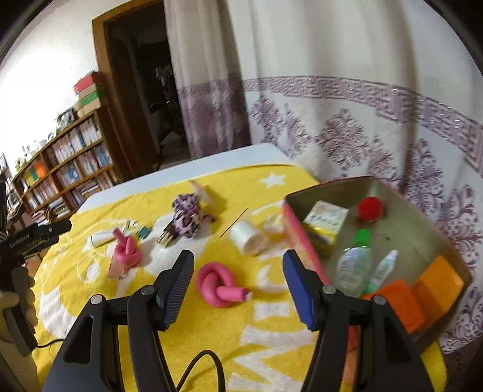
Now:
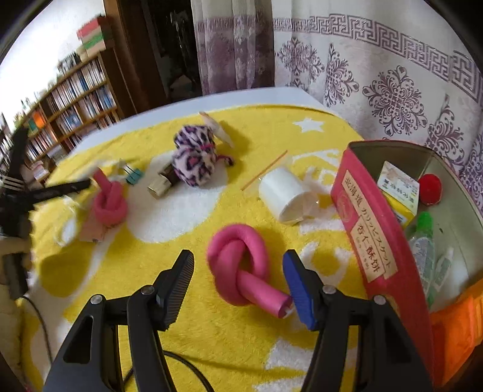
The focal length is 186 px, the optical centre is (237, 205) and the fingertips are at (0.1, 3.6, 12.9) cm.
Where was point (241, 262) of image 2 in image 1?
[217, 284]
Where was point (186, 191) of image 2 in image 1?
[183, 242]
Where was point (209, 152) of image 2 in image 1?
[198, 213]
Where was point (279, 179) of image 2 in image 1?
[241, 227]
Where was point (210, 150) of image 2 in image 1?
[198, 212]
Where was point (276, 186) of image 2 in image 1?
[239, 232]
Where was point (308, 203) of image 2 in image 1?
[260, 240]
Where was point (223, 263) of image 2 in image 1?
[206, 286]
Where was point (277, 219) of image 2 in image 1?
[241, 253]
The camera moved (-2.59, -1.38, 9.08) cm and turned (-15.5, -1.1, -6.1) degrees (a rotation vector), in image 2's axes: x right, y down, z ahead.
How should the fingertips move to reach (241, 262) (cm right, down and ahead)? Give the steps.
In image 1: (217, 284)
Lens distortion: too large to triangulate
Depth by eye ≈ 13.6 cm
Right of the camera ≈ 0.2 cm
Down from the camera ≈ 4.3 cm
Offset = (right, down, depth) − fingertips = (0.2, 4.3, 13.6) − (0.1, 3.6, 12.9) = (0.1, 0.7, 0.7) cm
If I closed now, would that point be between the fingertips? yes
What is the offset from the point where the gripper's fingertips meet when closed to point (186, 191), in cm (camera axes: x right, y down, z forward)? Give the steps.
In image 1: (183, 242)
Lens distortion: small
Corrected for the turn = (183, 242) rotated by (15.5, 1.1, 6.1) degrees = (187, 186)
Disparity in y = 186 − 191 = -5 px, too small to triangulate
Depth by eye ≈ 20.4 cm
Right of the camera ≈ -5.8 cm
Down from the camera ≈ -1.6 cm
Offset = (right, down, depth) − fingertips = (-5.8, -1.6, 20.4) − (0.1, 3.6, 12.9) = (-5.9, -5.2, 7.5) cm
If I closed now, would that point be between the fingertips? no
